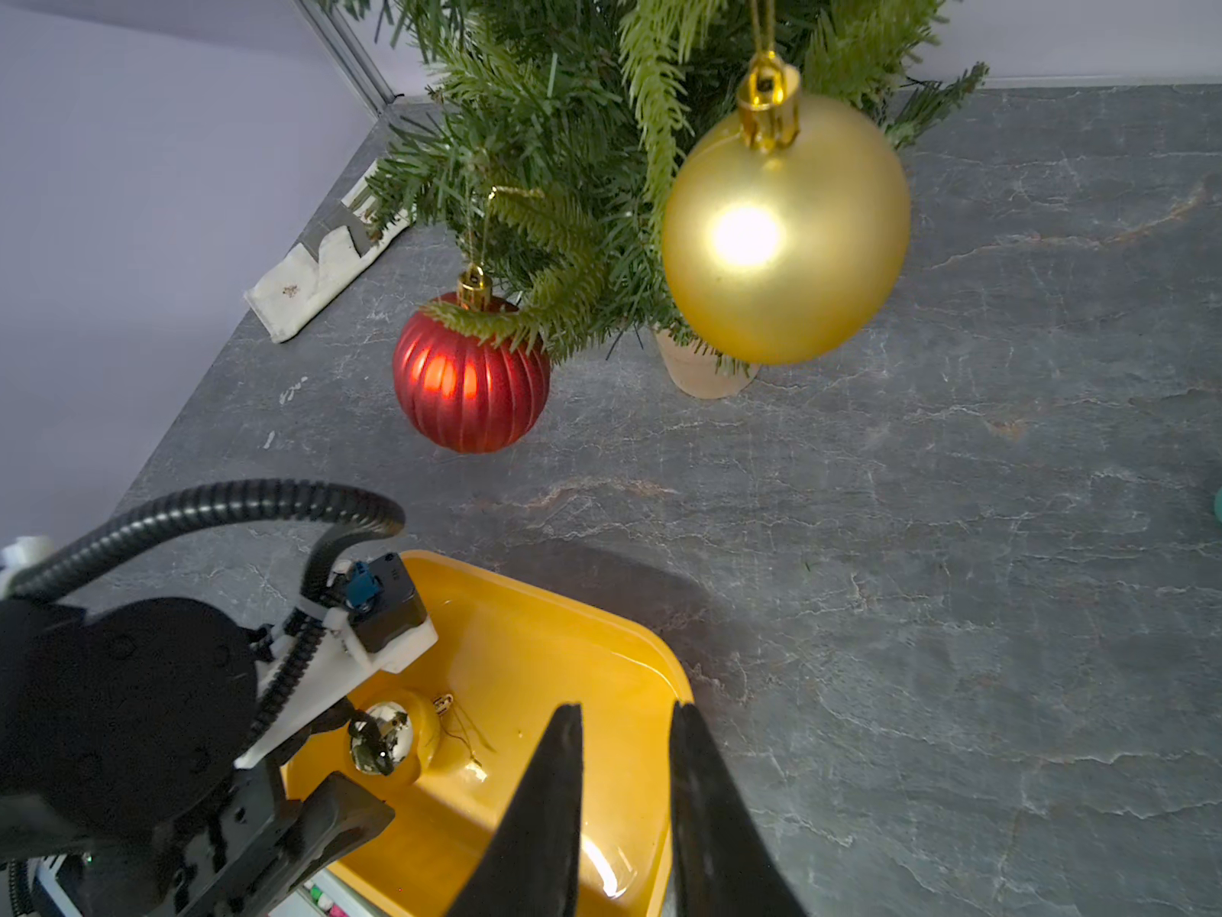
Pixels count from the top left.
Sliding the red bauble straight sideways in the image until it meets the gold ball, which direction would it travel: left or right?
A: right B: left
A: right
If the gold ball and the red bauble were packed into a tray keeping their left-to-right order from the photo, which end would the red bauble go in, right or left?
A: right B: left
B: left
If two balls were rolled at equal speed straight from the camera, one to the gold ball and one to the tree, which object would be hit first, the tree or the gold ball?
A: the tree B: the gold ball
B: the gold ball
